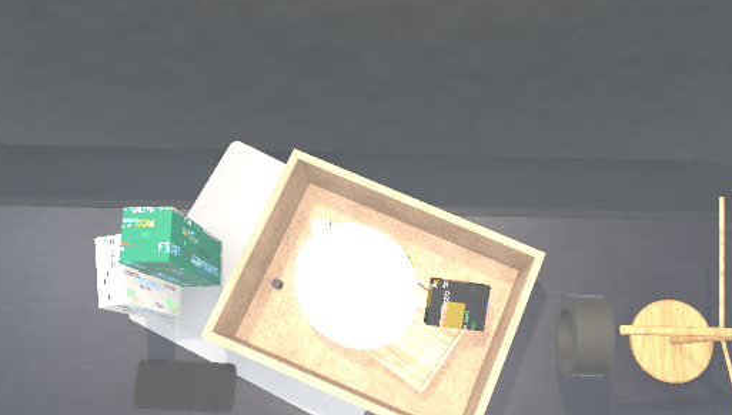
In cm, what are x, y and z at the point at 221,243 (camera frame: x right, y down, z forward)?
(-23.3, 5.9, 96.3)

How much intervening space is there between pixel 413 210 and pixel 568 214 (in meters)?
0.871

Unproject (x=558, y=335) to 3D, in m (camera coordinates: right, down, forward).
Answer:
(0.276, 0.183, 0.797)

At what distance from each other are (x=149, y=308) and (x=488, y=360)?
0.495m

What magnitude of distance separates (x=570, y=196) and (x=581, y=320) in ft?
3.095

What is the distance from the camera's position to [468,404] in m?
0.849

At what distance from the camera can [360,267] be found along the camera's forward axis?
0.831m

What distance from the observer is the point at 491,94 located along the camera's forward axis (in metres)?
1.279

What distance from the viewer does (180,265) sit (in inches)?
30.68

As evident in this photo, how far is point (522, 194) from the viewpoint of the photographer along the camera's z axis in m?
1.600

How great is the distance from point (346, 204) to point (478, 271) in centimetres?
24.6

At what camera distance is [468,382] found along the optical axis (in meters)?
0.880

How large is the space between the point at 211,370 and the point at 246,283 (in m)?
0.157

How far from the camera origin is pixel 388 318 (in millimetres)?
827

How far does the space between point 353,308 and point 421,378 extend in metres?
0.161

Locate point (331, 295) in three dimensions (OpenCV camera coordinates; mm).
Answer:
(-50, 131, 858)

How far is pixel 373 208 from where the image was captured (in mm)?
959

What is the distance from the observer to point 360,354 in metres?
0.901
